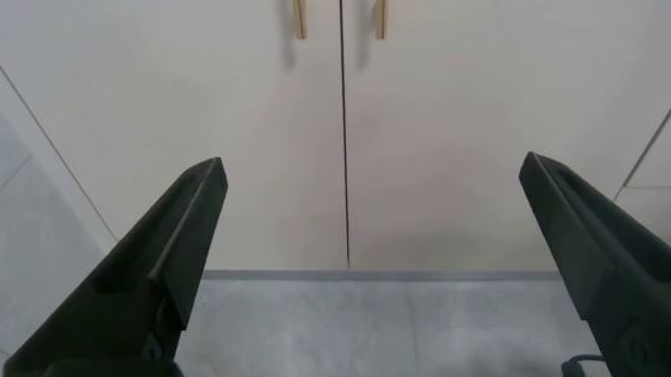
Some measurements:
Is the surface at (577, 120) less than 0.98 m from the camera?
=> Yes
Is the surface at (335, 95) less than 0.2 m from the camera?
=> No
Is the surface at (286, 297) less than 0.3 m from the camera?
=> No
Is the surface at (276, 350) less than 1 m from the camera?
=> Yes
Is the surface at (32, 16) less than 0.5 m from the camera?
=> Yes
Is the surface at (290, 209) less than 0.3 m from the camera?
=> No
